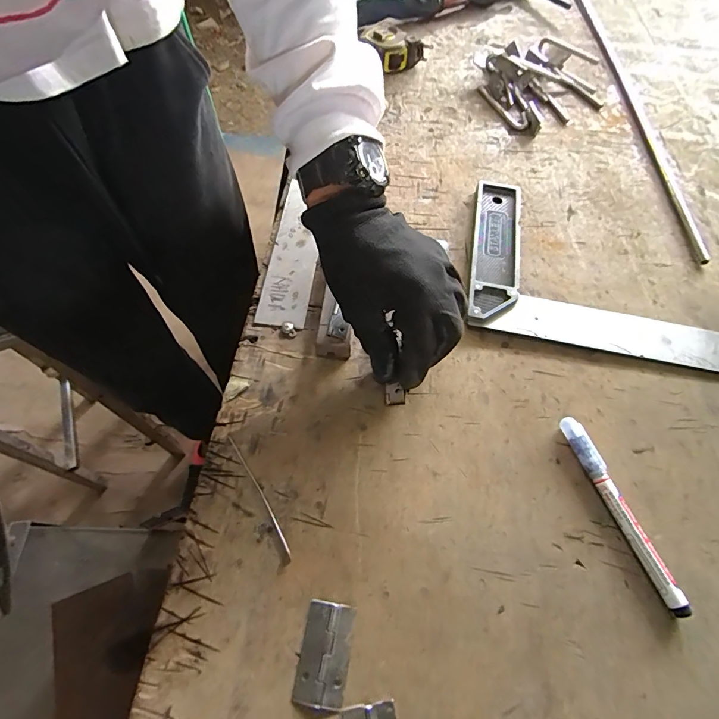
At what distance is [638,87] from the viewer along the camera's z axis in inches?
21.96

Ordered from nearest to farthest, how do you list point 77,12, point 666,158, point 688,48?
point 77,12 → point 666,158 → point 688,48

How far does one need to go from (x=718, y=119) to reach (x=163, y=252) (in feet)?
2.399

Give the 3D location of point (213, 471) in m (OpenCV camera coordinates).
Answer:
(-0.107, 0.082, 0.296)

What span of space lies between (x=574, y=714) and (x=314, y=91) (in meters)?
0.408

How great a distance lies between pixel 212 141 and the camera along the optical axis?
45.3 cm

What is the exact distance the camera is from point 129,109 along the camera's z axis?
0.380m

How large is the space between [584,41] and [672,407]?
599mm

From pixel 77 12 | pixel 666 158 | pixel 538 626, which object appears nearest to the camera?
pixel 77 12

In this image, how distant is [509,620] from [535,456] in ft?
0.373

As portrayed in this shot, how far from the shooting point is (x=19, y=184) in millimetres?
352

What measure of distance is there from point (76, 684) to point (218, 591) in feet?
0.413

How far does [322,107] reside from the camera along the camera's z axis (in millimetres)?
260

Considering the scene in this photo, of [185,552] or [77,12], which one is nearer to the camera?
[77,12]

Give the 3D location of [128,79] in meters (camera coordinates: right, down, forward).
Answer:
(-0.208, -0.253, 0.365)

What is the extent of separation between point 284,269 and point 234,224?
0.195m

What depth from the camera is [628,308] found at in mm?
384

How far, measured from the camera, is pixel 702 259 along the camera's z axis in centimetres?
41.2

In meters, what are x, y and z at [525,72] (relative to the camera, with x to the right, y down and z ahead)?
(0.221, -0.382, 0.537)

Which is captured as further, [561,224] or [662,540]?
[561,224]

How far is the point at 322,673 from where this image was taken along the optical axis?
0.783 ft

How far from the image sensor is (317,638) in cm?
24.7

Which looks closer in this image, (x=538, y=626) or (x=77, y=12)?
(x=77, y=12)
